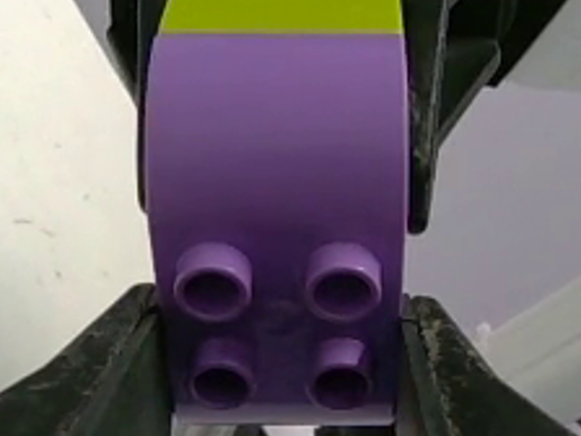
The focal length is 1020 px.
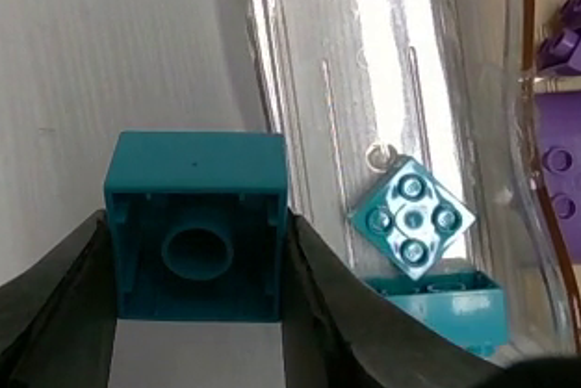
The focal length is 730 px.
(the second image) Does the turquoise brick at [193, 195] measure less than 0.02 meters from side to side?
no

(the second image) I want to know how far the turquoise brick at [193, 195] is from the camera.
0.132 meters

